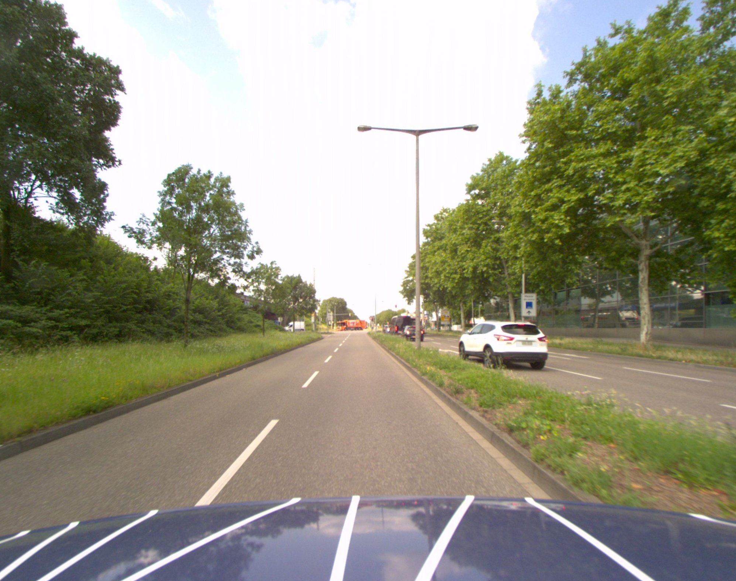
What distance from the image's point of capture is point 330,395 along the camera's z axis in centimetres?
774

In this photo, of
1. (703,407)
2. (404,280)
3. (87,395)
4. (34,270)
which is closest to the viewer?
(87,395)

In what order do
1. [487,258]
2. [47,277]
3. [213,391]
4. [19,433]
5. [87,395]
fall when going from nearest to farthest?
[19,433] → [87,395] → [213,391] → [47,277] → [487,258]

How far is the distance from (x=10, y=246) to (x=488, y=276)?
2974cm

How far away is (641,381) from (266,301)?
27934 mm

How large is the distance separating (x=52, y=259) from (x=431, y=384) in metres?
19.9

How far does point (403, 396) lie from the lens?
777 cm

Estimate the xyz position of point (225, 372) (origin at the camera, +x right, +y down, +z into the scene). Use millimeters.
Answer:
(-4923, 2832, 11150)

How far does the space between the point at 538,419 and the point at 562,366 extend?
12.0 ft

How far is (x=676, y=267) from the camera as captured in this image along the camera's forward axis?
16.0m

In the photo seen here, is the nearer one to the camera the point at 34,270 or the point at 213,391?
the point at 213,391

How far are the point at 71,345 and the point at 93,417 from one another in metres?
9.09

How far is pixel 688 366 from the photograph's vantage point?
13.2m

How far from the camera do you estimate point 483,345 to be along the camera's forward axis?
37.0 feet

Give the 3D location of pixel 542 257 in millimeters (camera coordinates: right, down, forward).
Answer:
(9765, -1772, 19710)

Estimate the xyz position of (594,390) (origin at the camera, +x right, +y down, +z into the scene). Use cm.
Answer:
(561, 252, 837)

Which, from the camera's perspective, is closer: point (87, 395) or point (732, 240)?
point (87, 395)

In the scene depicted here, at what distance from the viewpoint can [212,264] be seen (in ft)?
55.5

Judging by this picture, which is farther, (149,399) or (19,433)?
(149,399)

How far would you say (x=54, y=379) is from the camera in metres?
8.24

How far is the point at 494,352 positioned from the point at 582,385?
2469 millimetres

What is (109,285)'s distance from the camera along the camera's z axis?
51.0 feet

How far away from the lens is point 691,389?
349 inches
